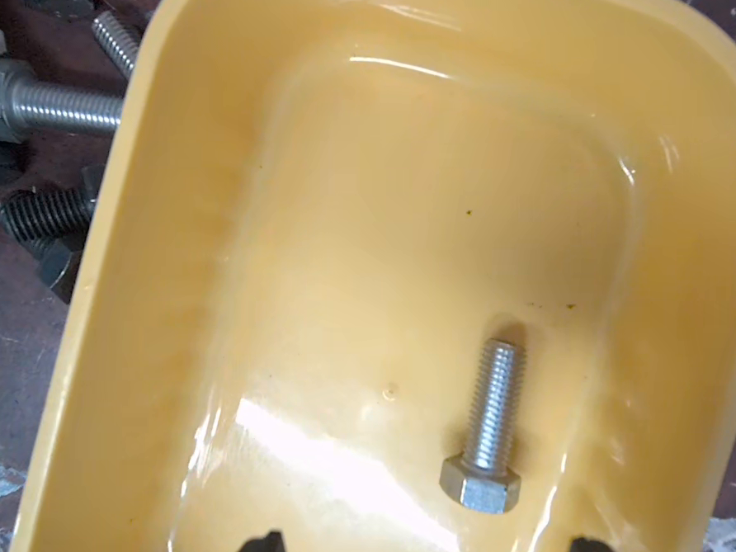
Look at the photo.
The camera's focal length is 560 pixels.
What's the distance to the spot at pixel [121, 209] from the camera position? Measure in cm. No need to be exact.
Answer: 15 cm
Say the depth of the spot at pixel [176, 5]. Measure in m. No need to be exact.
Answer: 0.14 m
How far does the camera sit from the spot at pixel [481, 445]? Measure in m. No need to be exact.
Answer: 0.18 m
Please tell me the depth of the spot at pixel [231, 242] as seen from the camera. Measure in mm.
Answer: 200 mm
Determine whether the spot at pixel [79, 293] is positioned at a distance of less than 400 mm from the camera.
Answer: Yes
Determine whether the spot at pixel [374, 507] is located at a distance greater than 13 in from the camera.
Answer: No
